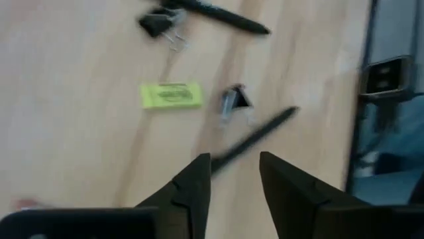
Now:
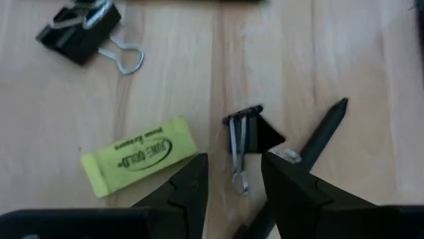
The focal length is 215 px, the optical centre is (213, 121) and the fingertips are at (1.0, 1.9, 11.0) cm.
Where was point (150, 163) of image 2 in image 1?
[176, 99]
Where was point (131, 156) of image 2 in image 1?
[167, 92]
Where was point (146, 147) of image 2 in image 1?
[176, 90]
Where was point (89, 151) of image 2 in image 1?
[144, 83]
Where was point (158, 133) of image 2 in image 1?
[184, 86]
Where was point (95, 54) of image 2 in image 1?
[162, 35]
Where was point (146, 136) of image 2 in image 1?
[177, 85]
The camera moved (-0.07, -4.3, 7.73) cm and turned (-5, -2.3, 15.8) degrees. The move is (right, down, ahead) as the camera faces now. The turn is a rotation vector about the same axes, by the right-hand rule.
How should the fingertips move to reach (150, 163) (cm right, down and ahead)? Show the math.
Match in image 1: (176, 99)
Lens distortion: small
With the camera's turn undone = (176, 99) rotated by (5, 2.3, -15.8) degrees = (177, 90)
Parallax in y = 90 − 163 = -73 px
Pixels from centre = 90 − 121 = -31 px
Depth = (focal length × move down − pixels from centre × move ahead) ÷ parallax = (215 × (-4.3) − (-31) × 7.73) ÷ (-73) = (-924.5 − (-239.63)) ÷ (-73) = -684.87 ÷ (-73) = 9.4 cm
Right of the camera = (x − centre x) × depth ÷ focal length = (150 − 213) × 9.4 ÷ 215 = -2.8 cm
Down from the camera = (y − centre y) × depth ÷ focal length = (163 − 121) × 9.4 ÷ 215 = 1.8 cm
Offset = (right, down, depth) − fingertips = (-2.8, 1.8, 9.4) − (1.0, 1.9, 11.0) = (-3.8, -0.1, -1.6) cm
Is that point where the fingertips would close? maybe
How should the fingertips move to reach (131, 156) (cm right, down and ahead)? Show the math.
Match in image 1: (167, 92)
Lens distortion: small
With the camera's turn undone = (167, 92) rotated by (5, 2.3, -15.8) degrees = (167, 86)
Parallax in y = 86 − 156 = -70 px
Pixels from centre = 86 − 121 = -35 px
Depth = (focal length × move down − pixels from centre × move ahead) ÷ parallax = (215 × (-4.3) − (-35) × 7.73) ÷ (-70) = (-924.5 − (-270.55)) ÷ (-70) = -653.95 ÷ (-70) = 9.3 cm
Right of the camera = (x − centre x) × depth ÷ focal length = (131 − 213) × 9.3 ÷ 215 = -3.5 cm
Down from the camera = (y − centre y) × depth ÷ focal length = (156 − 121) × 9.3 ÷ 215 = 1.5 cm
Offset = (right, down, depth) − fingertips = (-3.5, 1.5, 9.3) − (1.0, 1.9, 11.0) = (-4.5, -0.4, -1.7) cm
Is that point where the fingertips would close? maybe
